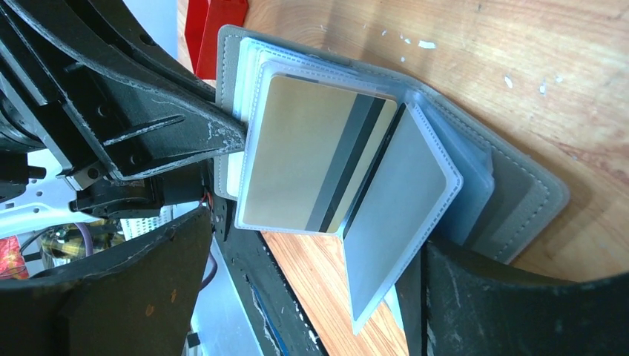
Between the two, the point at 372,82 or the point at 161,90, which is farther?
the point at 161,90

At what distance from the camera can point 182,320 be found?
0.376ft

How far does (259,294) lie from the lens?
0.338 meters

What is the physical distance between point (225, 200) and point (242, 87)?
253mm

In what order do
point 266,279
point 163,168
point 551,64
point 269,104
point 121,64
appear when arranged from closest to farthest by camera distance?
point 551,64 → point 269,104 → point 121,64 → point 163,168 → point 266,279

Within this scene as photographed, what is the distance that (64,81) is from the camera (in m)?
0.151

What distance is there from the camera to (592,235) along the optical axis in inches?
3.58

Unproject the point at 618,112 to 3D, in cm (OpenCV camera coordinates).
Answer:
(8.1, -1.7, 8.3)

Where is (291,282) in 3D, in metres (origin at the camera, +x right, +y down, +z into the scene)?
(-0.017, 0.090, 0.271)

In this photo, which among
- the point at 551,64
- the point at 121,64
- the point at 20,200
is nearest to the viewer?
the point at 551,64

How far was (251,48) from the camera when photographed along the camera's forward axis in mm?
136

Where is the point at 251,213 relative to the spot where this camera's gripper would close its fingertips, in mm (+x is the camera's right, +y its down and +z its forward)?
(-24, 1, 8)

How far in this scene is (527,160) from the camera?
10.1 cm

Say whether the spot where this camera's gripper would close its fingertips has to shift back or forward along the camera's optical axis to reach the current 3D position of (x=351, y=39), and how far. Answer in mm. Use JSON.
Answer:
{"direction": "forward", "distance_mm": 20}

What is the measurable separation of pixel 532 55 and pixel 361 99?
5.7 centimetres

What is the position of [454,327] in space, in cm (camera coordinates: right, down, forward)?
(3.6, 3.8, 7.9)

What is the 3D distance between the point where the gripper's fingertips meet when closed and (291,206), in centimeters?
1.1

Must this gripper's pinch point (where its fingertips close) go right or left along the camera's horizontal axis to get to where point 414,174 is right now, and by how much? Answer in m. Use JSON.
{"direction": "right", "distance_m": 0.043}

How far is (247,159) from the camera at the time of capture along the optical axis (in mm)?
142

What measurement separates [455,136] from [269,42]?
3.32 inches

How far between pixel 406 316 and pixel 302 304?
0.156 meters

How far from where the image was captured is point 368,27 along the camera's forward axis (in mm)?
157

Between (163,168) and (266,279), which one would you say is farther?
(266,279)

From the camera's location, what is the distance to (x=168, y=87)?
0.502ft
